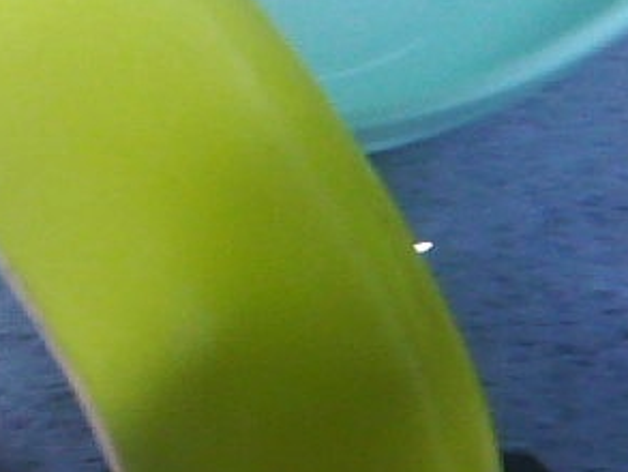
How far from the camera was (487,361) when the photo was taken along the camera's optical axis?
23.7 centimetres

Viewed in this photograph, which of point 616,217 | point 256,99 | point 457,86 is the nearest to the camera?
point 256,99

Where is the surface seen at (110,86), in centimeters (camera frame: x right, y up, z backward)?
(-1.7, 1.2, -8.9)

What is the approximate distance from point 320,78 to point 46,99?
157mm

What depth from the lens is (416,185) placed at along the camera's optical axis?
0.811ft

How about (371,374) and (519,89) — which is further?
(519,89)

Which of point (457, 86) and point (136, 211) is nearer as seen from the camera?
point (136, 211)

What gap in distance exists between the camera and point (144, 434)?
0.09m

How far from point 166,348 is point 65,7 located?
3.0cm

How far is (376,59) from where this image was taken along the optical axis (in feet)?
0.80

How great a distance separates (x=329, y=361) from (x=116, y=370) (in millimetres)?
18

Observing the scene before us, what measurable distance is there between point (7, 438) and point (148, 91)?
16.7 cm

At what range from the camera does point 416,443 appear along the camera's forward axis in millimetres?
90

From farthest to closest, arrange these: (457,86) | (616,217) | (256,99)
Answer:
(616,217)
(457,86)
(256,99)

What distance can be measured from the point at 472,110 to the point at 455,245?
3.27 inches

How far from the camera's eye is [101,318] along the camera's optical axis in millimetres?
91

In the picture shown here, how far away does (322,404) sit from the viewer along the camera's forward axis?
0.09m

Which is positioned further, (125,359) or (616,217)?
(616,217)

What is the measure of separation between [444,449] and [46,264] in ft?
0.12

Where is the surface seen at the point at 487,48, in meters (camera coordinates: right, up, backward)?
(0.039, 0.042, -0.241)

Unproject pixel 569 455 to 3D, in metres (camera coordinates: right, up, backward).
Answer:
(0.056, -0.049, -0.232)

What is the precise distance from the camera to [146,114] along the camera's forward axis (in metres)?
0.09

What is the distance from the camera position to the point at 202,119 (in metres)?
0.09
